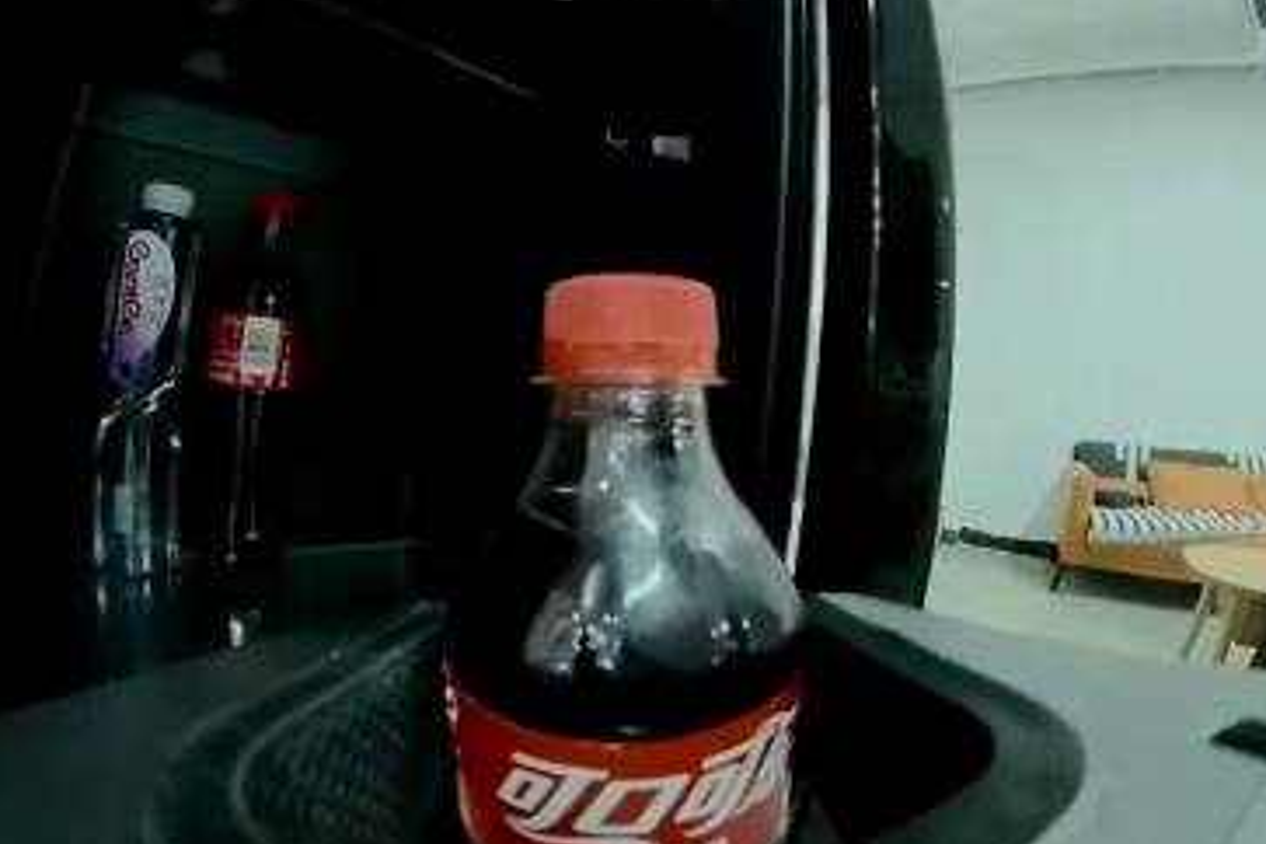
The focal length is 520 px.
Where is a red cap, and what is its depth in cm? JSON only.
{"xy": [608, 329], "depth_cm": 7.6}
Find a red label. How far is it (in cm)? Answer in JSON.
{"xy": [594, 824], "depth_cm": 5.9}
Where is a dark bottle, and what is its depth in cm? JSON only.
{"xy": [252, 336], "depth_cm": 28.3}
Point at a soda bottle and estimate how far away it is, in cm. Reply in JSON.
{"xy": [622, 664], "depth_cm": 6.1}
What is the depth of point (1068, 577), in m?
2.014
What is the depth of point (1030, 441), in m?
2.456
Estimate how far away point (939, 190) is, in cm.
19.6
